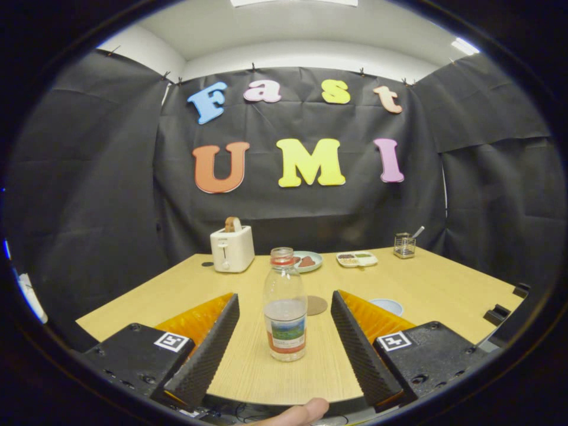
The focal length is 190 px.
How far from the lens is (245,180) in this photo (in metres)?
0.944

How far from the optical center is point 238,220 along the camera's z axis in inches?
30.59

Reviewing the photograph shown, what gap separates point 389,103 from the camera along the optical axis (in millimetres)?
930

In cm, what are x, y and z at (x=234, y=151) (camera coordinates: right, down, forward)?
(-26.1, -37.0, 94.9)

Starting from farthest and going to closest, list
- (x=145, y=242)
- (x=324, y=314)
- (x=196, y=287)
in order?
(x=145, y=242) → (x=196, y=287) → (x=324, y=314)

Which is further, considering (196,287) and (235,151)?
(235,151)

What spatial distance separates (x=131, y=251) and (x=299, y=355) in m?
0.914

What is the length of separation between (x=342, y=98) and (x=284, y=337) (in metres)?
1.280

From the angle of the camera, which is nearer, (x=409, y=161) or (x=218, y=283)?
(x=218, y=283)

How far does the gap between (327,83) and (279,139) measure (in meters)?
0.588

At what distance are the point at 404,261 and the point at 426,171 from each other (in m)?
0.713

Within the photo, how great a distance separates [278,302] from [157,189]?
1.065 meters

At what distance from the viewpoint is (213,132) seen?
3.123 ft

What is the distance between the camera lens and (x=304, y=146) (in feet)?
3.104

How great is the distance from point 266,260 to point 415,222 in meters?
0.850

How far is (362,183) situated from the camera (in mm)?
926

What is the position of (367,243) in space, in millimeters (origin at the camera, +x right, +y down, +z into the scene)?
(431, 177, 923)

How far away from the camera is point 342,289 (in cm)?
46.3

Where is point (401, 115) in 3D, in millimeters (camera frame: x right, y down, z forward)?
(750, -729, 924)

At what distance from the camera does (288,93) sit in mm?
946

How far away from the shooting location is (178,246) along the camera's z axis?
0.946 metres

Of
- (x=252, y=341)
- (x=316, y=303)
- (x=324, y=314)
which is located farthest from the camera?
(x=316, y=303)
